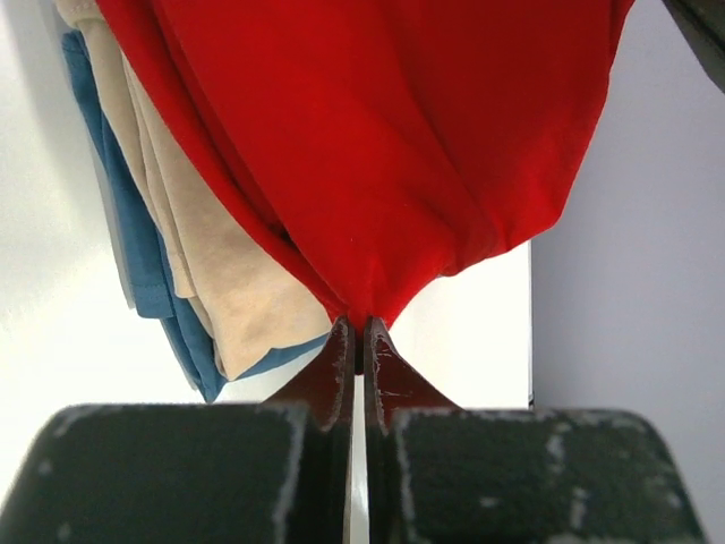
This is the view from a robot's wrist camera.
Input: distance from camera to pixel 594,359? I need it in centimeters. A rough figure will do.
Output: 54 cm.
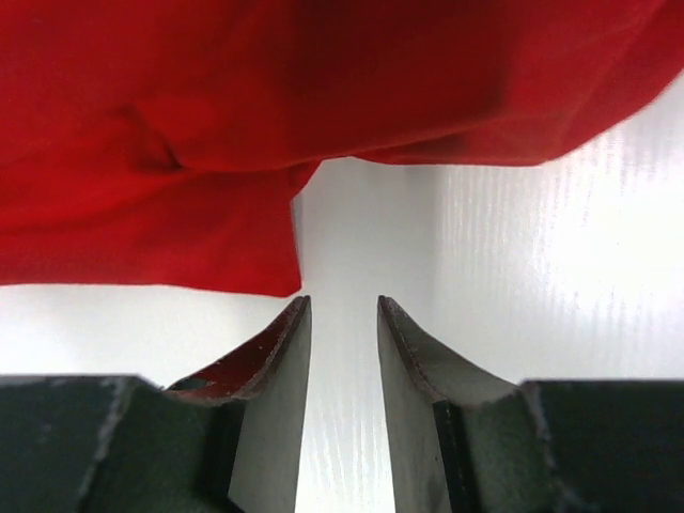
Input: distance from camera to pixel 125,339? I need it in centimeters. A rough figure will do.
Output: 27 cm.
